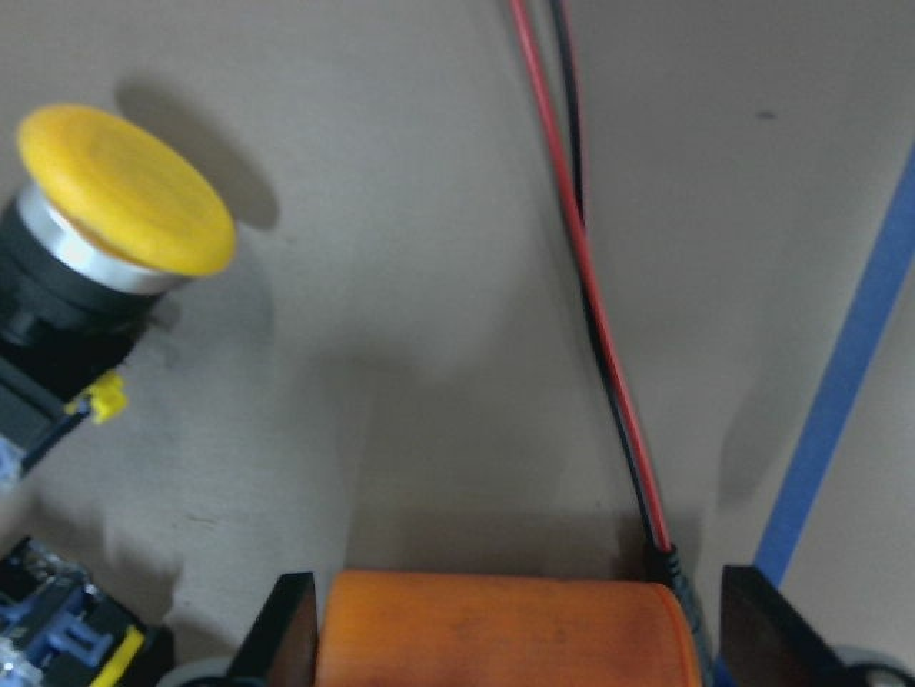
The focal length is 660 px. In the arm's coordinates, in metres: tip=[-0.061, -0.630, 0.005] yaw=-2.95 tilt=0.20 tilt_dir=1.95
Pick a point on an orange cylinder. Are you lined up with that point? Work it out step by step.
Orange cylinder: pixel (502, 630)
Spot straight below the gripper: (512, 584)
Offset right in the image ≈ -0.004 m
Offset up in the image ≈ 0.003 m
Image right, in the arm's axes = (cos(yaw), sin(yaw)) = (cos(-2.95), sin(-2.95)) = (-0.982, -0.190)
Image up, in the arm's axes = (-sin(yaw), cos(yaw)) = (0.190, -0.982)
Move = offset right × image right + offset up × image up = -0.004 × (-0.982, -0.190) + 0.003 × (0.190, -0.982) = (0.004, -0.002) m
Target = tip + move = (-0.061, -0.630) + (0.004, -0.002) = (-0.057, -0.632) m
Length of the move = √(0.004² + (-0.002)²) = 0.004 m
Lined up (within 0.02 m)? 0.004 < 0.02, so yes
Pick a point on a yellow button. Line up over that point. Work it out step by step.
Yellow button: pixel (120, 193)
Spot straight below the gripper: (512, 584)
Offset right in the image ≈ -0.067 m
Offset up in the image ≈ 0.096 m
Image right, in the arm's axes = (cos(yaw), sin(yaw)) = (cos(-2.95), sin(-2.95)) = (-0.982, -0.190)
Image up, in the arm's axes = (-sin(yaw), cos(yaw)) = (0.190, -0.982)
Move = offset right × image right + offset up × image up = -0.067 × (-0.982, -0.190) + 0.096 × (0.190, -0.982) = (0.084, -0.082) m
Target = tip + move = (-0.061, -0.630) + (0.084, -0.082) = (0.023, -0.712) m
Length of the move = √(0.084² + (-0.082)²) = 0.117 m
Lined up to begin with (within 0.02 m)? 0.117 ≥ 0.02, so no
